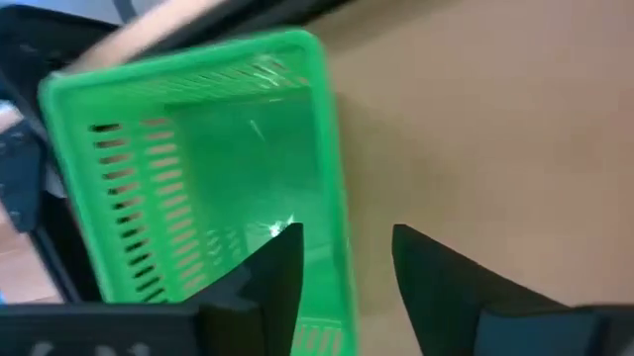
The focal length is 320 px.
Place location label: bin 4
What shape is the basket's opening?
It is roughly rectangular with rounded corners.
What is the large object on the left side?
It is a green plastic basket with slotted sides.
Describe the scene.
A bright green plastic basket sits on the left, next to a plain tan surface that fills the right side. Two dark gripper fingers reach in from the bottom edge, and some dark equipment is partly visible at the far left.
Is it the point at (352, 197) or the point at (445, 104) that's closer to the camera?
the point at (445, 104)
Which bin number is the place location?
Bin 4.
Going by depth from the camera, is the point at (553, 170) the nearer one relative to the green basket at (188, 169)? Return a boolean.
true
